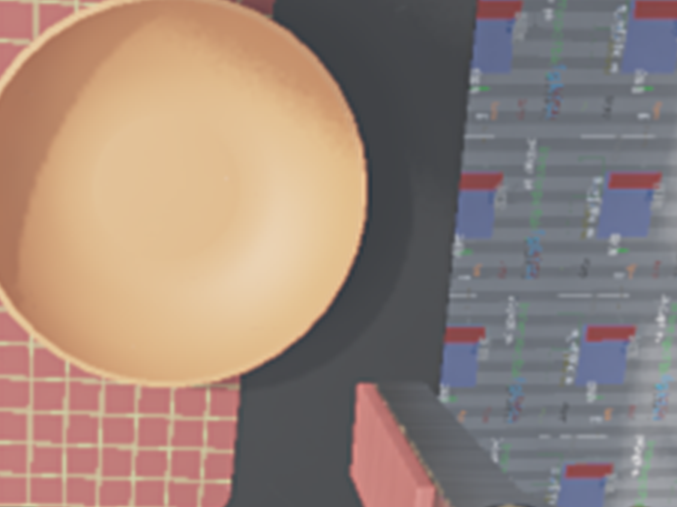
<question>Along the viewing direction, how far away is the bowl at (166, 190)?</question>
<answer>37.4 cm</answer>
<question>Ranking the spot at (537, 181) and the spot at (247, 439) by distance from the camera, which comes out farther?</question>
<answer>The spot at (537, 181)</answer>
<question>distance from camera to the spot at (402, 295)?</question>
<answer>42.6 cm</answer>
